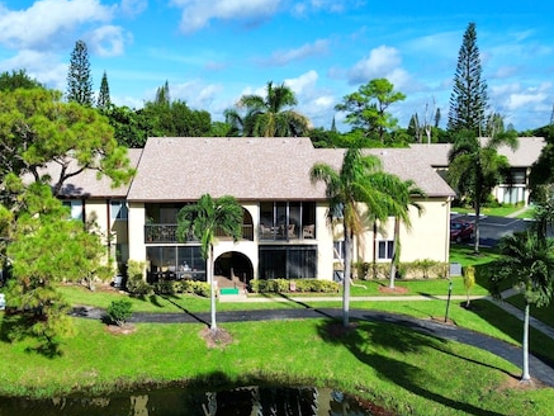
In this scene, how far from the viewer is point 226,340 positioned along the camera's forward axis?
21.9 metres

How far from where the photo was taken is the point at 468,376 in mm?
19301

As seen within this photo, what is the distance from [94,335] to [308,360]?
929cm

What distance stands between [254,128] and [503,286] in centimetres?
2881

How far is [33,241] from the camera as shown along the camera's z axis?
61.1 ft

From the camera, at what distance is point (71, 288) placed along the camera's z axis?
27.7 m

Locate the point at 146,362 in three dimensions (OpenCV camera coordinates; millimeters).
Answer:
(-5307, 6249, 20621)

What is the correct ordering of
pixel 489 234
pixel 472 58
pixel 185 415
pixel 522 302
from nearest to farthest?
pixel 185 415, pixel 522 302, pixel 489 234, pixel 472 58

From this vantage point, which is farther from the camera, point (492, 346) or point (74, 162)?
point (74, 162)

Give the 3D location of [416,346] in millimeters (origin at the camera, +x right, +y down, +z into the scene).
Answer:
(5763, 5752, 21583)

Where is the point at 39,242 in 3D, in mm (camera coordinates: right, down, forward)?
(-8776, 1290, 18580)

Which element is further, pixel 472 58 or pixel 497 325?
pixel 472 58

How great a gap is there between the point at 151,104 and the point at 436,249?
188 ft

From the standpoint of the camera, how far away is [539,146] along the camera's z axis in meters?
65.1

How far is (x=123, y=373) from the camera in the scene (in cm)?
1999

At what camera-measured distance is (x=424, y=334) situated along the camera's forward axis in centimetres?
2270

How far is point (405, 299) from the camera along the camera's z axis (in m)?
27.0

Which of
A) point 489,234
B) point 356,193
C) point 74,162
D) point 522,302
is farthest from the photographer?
point 489,234

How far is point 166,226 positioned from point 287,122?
26754mm

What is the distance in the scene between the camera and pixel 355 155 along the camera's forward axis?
2154 centimetres

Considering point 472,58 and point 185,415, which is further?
point 472,58

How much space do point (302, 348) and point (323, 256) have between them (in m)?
8.61

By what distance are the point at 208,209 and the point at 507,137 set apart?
24389mm
